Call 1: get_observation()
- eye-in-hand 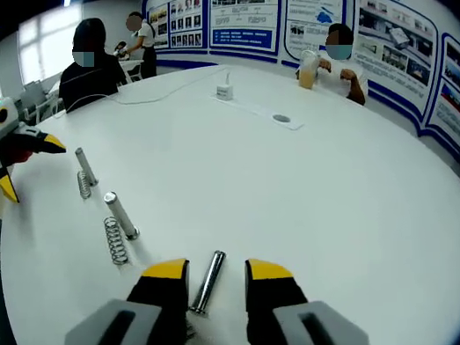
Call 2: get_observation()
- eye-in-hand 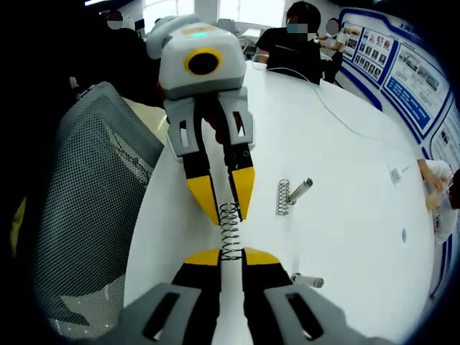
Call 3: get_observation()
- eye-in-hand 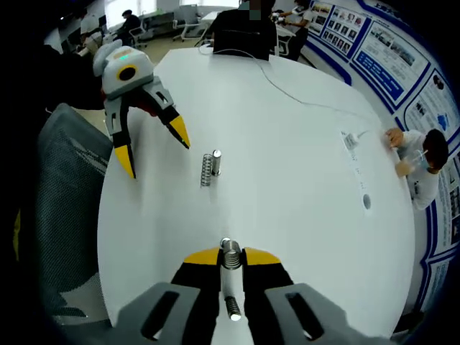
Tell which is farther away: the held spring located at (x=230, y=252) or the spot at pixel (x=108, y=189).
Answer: the spot at pixel (x=108, y=189)
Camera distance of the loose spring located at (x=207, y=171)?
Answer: 0.242 metres
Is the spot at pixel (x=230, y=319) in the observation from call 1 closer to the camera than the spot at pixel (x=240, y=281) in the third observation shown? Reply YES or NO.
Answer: YES
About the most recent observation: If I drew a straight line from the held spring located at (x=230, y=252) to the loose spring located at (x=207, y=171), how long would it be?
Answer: 0.155 metres
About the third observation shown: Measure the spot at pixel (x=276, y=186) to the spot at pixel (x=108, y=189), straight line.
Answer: 0.303 metres
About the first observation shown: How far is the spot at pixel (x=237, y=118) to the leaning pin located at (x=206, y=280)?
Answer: 0.316 metres
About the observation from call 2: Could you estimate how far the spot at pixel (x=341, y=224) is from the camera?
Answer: 0.194 metres
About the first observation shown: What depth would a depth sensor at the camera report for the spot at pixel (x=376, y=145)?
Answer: 0.362 metres
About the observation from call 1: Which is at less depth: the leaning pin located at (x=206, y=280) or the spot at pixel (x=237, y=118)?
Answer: the leaning pin located at (x=206, y=280)
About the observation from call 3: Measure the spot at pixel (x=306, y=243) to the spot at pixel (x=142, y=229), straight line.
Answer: 0.268 metres
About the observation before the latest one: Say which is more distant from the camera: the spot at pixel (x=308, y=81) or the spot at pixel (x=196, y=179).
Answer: the spot at pixel (x=308, y=81)
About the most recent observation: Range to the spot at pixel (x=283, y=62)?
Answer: 0.489 metres
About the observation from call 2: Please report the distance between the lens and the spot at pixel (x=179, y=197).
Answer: 0.206 metres
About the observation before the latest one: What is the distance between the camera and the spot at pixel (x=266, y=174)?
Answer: 0.232 metres
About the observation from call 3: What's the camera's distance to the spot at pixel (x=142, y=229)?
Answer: 0.195 metres
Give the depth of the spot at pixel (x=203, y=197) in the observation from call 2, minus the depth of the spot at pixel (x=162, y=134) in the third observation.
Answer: -0.137 metres
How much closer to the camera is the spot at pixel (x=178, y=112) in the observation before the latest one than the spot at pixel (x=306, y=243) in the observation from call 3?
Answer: 0.093 metres
